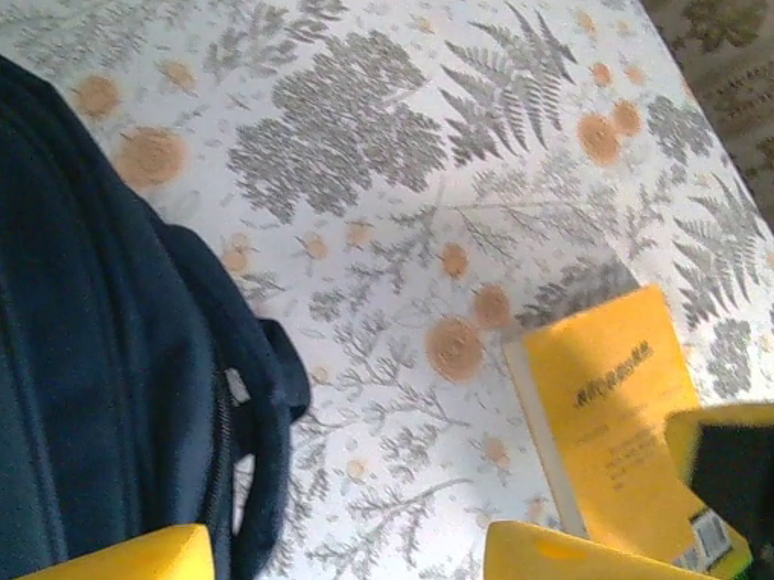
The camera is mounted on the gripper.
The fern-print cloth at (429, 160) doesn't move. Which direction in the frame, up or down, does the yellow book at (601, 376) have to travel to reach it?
Up.
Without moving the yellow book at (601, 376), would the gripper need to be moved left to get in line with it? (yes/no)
No.
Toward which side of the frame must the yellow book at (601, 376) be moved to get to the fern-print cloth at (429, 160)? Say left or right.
Left.
